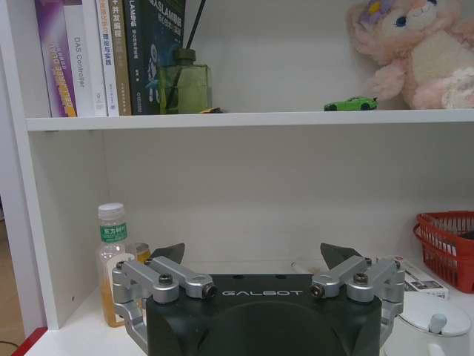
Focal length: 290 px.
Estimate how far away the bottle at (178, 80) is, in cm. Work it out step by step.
Physical size ~ 9.0 cm
Edge pixels: (159, 82), (209, 79)
Apparent size = sqrt((209 - 159)**2 + (82 - 79)**2) = 50 px
Depth = focal length * physical size / apparent size = 290 * 9.0 / 50 = 52.2 cm
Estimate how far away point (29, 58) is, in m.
0.427
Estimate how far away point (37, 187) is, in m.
0.438
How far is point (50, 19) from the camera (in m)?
0.445
